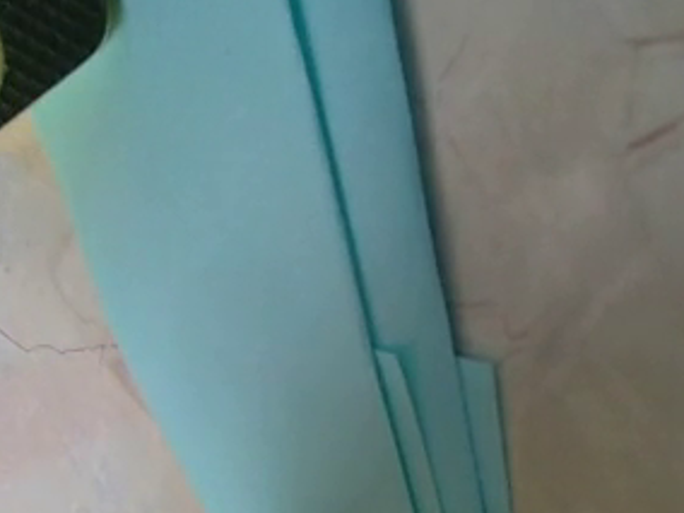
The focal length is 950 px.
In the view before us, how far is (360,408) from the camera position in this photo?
0.071 metres

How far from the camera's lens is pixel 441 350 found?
6.4 cm

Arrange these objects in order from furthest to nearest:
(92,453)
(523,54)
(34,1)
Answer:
1. (92,453)
2. (34,1)
3. (523,54)

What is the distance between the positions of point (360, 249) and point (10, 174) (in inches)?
2.11

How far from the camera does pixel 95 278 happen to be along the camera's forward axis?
0.314 feet

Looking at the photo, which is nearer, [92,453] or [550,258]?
[550,258]

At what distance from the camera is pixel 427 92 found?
5.8cm

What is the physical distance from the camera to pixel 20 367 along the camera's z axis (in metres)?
0.120

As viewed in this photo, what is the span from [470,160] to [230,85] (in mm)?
21

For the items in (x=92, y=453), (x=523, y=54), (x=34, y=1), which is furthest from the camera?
(x=92, y=453)

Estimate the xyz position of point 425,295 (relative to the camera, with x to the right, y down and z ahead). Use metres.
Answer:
(0.005, 0.003, 0.063)

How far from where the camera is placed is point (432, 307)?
6.3 centimetres

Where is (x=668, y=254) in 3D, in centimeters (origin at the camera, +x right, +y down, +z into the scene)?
(1.7, 0.0, 5.0)

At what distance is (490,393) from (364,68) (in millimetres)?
22

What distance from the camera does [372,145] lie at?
6.2 cm

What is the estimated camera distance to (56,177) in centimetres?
9.3

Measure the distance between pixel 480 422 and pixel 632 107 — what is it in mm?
24

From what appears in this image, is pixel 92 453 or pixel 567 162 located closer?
pixel 567 162

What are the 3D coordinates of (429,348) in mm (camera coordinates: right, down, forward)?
(6, 6, 64)

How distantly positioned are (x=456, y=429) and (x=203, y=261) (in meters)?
0.027

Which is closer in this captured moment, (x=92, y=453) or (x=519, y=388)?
(x=519, y=388)

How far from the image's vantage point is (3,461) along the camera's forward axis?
13.8cm
